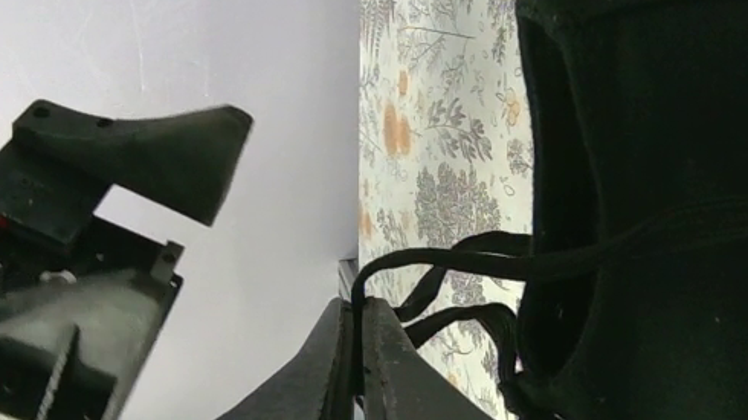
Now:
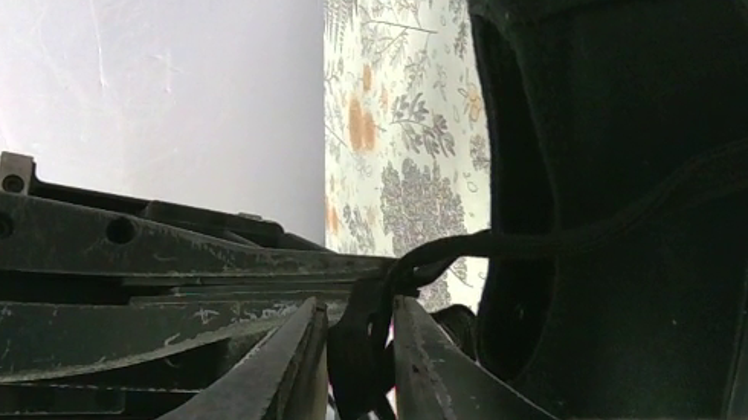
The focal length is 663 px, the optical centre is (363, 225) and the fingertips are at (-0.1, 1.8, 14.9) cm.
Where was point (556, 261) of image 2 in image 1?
[598, 261]
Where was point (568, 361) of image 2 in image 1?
[609, 358]
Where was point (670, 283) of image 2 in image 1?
[713, 282]
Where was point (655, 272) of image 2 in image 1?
[698, 271]
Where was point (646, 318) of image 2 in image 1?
[688, 316]
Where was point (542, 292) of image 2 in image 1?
[584, 290]
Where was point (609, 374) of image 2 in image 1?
[650, 372]
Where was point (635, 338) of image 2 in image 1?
[677, 336]
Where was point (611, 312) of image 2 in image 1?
[653, 310]
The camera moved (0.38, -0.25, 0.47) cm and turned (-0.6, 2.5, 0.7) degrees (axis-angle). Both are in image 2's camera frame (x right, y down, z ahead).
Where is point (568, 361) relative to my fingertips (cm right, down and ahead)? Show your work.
In image 1: (609, 358)
Lens distortion: small
Without the rotation = (609, 358) rotated by (0.6, -2.5, -0.7) degrees = (578, 346)
Disparity in y = 346 - 361 = -15 px
Pixels from centre = 346 - 225 = 121 px
Depth = (focal length * move down - pixels from centre * move ahead) / disparity = (663 * (-0.25) - 121 * 0.47) / (-15) = (-165.75 - 56.87) / (-15) = -222.62 / (-15) = 14.8 cm
Right of the camera = (x - centre x) * depth / focal length = (568 - 363) * 14.8 / 663 = 4.6 cm
Down from the camera = (y - centre y) * depth / focal length = (361 - 225) * 14.8 / 663 = 3.0 cm
From the fingertips = (right, down, depth) - fingertips = (4.6, 3.0, 14.8) - (-0.1, 1.8, 14.9) = (4.7, 1.2, -0.1) cm
Would the fingertips close on that exact spot? maybe
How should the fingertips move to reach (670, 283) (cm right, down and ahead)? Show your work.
In image 1: (713, 282)
Lens distortion: small
Without the rotation = (713, 282) rotated by (0.6, -2.5, -0.7) degrees = (677, 270)
Disparity in y = 270 - 283 = -13 px
Pixels from centre = 270 - 225 = 45 px
Depth = (focal length * move down - pixels from centre * move ahead) / disparity = (663 * (-0.25) - 45 * 0.47) / (-13) = (-165.75 - 21.15) / (-13) = -186.9 / (-13) = 14.4 cm
Right of the camera = (x - centre x) * depth / focal length = (670 - 363) * 14.4 / 663 = 6.7 cm
Down from the camera = (y - centre y) * depth / focal length = (283 - 225) * 14.4 / 663 = 1.3 cm
From the fingertips = (right, down, depth) - fingertips = (6.7, 1.3, 14.4) - (-0.1, 1.8, 14.9) = (6.8, -0.5, -0.5) cm
Would the fingertips close on that exact spot? no
